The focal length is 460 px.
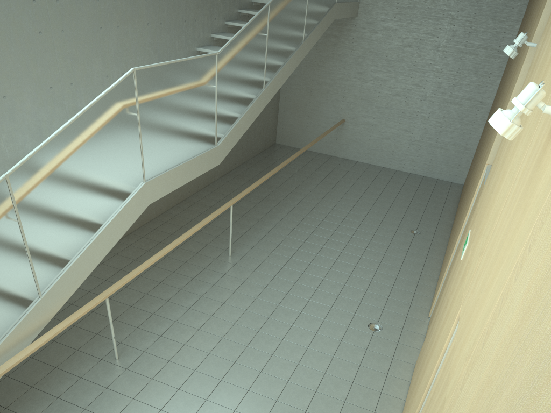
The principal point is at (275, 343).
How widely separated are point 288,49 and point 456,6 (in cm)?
431

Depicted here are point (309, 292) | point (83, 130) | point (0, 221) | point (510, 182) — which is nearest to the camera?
point (510, 182)

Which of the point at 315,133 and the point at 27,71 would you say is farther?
the point at 315,133

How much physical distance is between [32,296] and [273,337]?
8.79 feet

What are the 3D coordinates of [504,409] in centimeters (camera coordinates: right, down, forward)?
(53, 15, 105)

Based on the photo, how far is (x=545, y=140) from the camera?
1718 mm

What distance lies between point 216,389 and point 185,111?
302 centimetres

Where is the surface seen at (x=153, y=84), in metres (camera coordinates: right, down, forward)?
(-1.16, -2.45, 4.32)

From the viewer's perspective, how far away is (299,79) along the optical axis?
34.7ft

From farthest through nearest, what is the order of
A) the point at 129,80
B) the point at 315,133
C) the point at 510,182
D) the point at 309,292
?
the point at 315,133 → the point at 309,292 → the point at 129,80 → the point at 510,182

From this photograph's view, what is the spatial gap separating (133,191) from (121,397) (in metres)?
2.05

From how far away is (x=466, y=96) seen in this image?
9.53 metres

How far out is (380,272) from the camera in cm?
701

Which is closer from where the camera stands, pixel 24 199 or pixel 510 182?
pixel 510 182

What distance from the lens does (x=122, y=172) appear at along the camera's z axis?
14.1 ft

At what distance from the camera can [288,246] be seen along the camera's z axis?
740 cm

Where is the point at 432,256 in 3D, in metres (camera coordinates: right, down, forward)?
(2.61, -1.43, 7.57)

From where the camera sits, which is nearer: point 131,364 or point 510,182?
point 510,182

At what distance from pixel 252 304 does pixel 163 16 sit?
168 inches

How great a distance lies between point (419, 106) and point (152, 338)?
828cm

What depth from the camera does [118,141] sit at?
13.6 ft

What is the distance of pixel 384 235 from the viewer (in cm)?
804

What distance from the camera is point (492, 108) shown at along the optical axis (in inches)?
346
